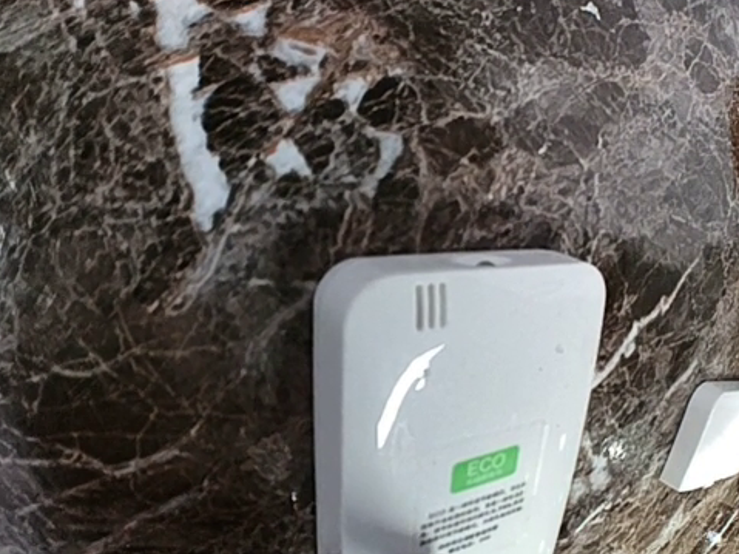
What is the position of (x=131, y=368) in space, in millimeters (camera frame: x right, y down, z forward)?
(-38, 14, 78)

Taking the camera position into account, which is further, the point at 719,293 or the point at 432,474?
the point at 719,293

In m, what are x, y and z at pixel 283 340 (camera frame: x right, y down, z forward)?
(-0.015, 0.011, 0.088)

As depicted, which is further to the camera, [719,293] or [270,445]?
[719,293]

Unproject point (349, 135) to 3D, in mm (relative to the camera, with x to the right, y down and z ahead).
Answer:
(-3, -23, 85)

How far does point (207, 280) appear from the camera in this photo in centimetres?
8.0

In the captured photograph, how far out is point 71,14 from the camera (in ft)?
0.206

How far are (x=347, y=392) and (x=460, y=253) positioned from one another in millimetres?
32

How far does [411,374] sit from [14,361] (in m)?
0.063

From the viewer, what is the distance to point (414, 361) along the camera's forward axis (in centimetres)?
7.9

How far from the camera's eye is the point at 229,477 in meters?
0.089

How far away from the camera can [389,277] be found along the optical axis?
0.247 feet

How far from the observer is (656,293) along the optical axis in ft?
0.419

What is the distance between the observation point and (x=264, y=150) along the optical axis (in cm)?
8.0

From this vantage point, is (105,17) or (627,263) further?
(627,263)

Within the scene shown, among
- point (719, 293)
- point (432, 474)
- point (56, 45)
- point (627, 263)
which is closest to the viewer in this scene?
point (56, 45)

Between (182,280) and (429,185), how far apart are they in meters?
0.045

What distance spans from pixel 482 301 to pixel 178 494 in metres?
0.063

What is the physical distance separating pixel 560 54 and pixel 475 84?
0.024 meters

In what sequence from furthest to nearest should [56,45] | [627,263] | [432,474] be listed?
[627,263], [432,474], [56,45]

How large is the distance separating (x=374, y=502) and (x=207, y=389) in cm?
3.3

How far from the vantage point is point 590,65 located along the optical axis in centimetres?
10.2

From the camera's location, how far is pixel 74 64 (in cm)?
6.5
